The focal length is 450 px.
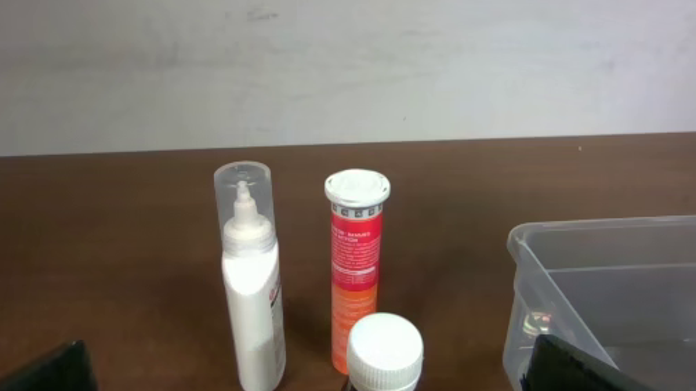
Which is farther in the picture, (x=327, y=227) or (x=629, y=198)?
(x=629, y=198)

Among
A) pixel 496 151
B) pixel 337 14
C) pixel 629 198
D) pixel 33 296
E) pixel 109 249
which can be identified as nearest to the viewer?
pixel 33 296

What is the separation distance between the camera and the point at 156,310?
0.343 meters

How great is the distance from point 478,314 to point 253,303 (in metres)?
0.191

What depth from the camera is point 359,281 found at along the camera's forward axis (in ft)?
0.839

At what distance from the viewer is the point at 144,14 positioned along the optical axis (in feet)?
1.723

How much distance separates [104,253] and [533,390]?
41.2cm

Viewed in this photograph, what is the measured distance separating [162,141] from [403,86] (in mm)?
337

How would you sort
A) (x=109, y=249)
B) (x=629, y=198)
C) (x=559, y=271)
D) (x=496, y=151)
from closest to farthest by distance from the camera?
(x=559, y=271) < (x=109, y=249) < (x=629, y=198) < (x=496, y=151)

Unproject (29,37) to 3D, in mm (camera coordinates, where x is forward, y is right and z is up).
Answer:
(523, -392, 195)

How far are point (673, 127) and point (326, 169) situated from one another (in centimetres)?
50.1

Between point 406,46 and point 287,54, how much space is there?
150 mm

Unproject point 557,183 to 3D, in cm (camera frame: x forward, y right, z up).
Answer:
(53.7, 24.1, 1.4)

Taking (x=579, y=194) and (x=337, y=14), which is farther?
(x=337, y=14)

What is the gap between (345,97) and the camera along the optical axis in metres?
0.600

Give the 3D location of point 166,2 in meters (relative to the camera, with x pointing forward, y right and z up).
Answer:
(0.521, -0.217, 0.231)

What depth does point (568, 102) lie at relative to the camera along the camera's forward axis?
2.079 feet

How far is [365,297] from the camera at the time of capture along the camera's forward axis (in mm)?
264

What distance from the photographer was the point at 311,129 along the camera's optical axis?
0.617 meters

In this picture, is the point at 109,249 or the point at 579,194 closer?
the point at 109,249

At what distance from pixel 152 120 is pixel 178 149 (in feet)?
0.170

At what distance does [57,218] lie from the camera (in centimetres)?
45.5

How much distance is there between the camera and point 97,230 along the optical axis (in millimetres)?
441
